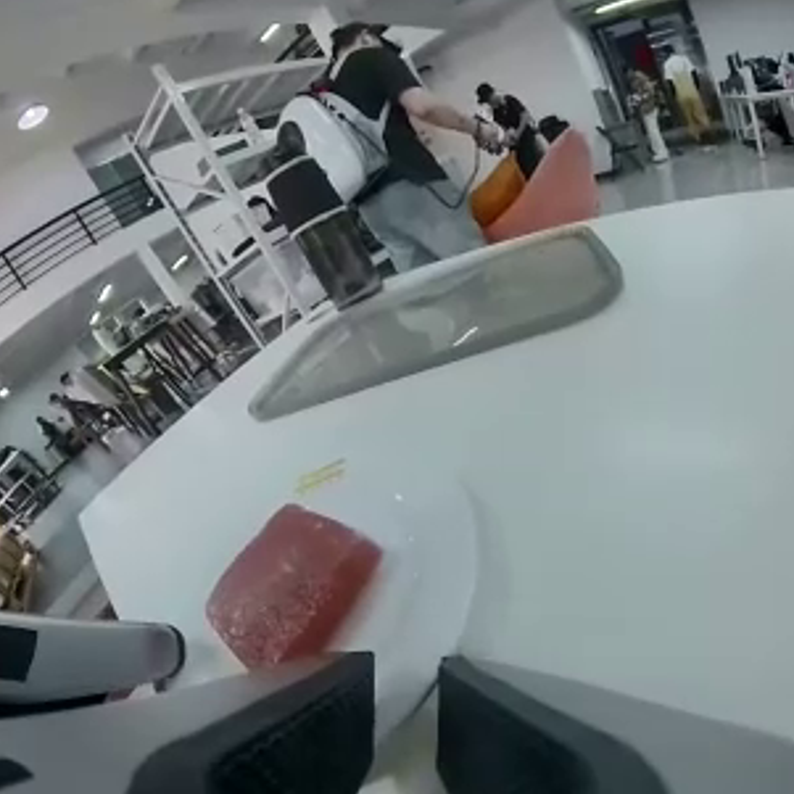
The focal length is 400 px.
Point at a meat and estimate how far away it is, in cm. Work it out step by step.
Pixel: (296, 581)
Opposite edges: (242, 660), (336, 523)
Size in pixels = √((336 − 242)² + (660 − 523)²) = 166 px
True size ≈ 6.4 cm
Depth = focal length × true size / size in pixels = 400 × 6.4 / 166 = 15.4 cm
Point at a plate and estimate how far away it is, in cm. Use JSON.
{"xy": [428, 544], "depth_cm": 15.7}
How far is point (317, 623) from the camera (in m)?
0.132
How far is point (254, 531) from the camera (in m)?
0.233
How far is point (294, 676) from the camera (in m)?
0.074
